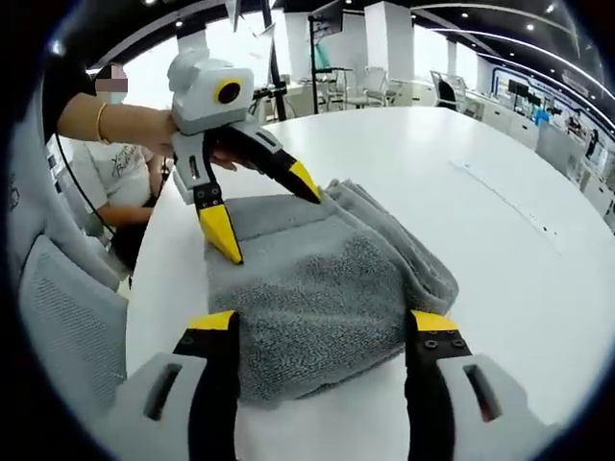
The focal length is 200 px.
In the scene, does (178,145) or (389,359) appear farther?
(178,145)

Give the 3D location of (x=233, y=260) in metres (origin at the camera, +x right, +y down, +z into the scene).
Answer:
(-0.065, 0.028, 0.146)

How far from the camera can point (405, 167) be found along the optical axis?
0.308m

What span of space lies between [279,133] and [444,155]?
0.407 m

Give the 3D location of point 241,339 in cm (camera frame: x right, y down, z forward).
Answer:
(-4.4, 6.7, 9.9)

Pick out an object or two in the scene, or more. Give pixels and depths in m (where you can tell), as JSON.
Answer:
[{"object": "mesh chair", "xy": [59, 307]}, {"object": "towel", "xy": [317, 279], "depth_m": 0.129}, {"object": "table", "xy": [501, 192]}]

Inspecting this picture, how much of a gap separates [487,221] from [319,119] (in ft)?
1.761

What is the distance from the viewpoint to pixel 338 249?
0.462 feet

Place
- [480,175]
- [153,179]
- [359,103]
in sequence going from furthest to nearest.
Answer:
[359,103] → [153,179] → [480,175]

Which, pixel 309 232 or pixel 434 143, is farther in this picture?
pixel 434 143

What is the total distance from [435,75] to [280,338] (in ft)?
9.471

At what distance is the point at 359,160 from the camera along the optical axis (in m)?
0.334

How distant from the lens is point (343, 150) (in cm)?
37.2

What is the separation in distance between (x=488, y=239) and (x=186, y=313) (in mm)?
343

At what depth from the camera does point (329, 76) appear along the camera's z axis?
1.892 m

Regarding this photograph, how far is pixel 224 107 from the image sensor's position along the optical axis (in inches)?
5.95

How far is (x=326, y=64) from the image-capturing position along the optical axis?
1.388m

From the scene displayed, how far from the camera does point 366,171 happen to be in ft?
1.004
